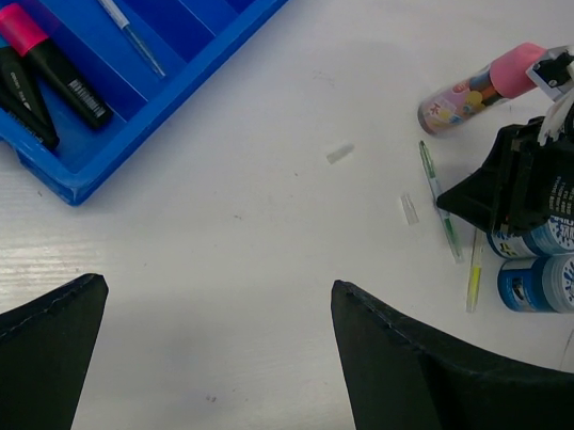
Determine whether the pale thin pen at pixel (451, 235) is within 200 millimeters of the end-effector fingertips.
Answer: nope
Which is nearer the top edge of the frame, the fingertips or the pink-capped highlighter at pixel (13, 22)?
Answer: the pink-capped highlighter at pixel (13, 22)
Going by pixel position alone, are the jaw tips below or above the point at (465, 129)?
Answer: below
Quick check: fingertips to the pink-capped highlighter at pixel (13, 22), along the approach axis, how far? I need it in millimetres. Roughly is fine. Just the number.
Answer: 234
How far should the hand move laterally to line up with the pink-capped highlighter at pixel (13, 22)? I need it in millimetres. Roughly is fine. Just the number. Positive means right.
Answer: -157
